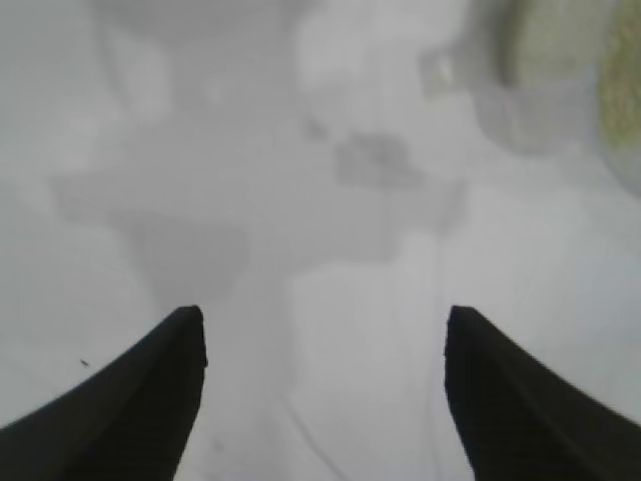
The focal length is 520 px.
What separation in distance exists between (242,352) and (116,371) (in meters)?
0.161

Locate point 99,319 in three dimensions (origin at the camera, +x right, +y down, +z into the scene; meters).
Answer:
(-0.102, 0.041, 0.234)

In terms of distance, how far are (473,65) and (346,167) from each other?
64 mm

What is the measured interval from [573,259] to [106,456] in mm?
223

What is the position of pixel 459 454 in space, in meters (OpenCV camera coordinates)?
(0.071, 0.122, 0.281)

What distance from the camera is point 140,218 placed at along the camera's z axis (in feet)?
0.712

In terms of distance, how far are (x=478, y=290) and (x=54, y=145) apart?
0.628 ft

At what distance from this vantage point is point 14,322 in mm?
232

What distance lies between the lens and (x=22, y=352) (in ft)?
0.782

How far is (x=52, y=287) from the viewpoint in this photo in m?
0.226

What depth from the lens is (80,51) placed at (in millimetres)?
189

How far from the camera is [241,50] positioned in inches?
7.61

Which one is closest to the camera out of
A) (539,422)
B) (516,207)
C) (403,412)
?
(539,422)

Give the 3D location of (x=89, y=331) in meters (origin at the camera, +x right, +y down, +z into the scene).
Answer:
(-0.108, 0.047, 0.236)

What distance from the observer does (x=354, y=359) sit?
253 mm

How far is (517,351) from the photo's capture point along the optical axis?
0.099 metres

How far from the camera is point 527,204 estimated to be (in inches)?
9.00

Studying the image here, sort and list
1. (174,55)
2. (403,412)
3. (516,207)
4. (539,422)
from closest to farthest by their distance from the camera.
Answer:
(539,422)
(174,55)
(516,207)
(403,412)

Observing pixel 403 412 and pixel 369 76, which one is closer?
pixel 369 76

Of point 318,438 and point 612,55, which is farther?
point 318,438

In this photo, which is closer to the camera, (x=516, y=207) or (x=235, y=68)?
(x=235, y=68)

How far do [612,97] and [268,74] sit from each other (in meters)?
0.139
